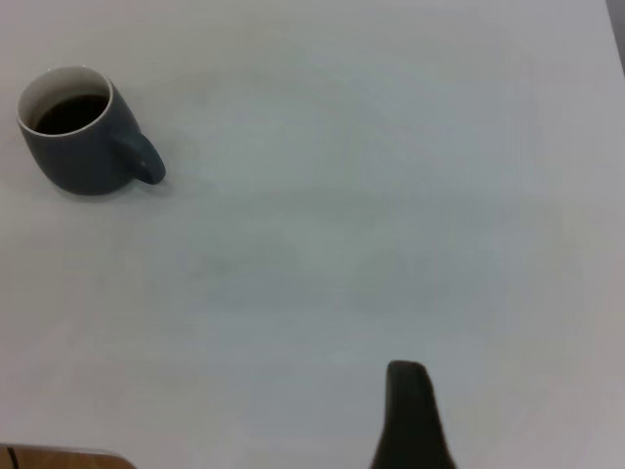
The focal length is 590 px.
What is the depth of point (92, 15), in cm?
69.2
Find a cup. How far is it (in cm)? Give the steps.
Pixel: (83, 155)
Edges: (39, 167), (130, 110)
Size in the image = sqrt((130 - 39)**2 + (167 - 110)**2) = 107 px
Real size ~ 9.7 cm
Depth = focal length * real size / size in the image = 590 * 9.7 / 107 = 53.5 cm
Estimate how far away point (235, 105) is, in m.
0.623
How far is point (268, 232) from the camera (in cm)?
54.6
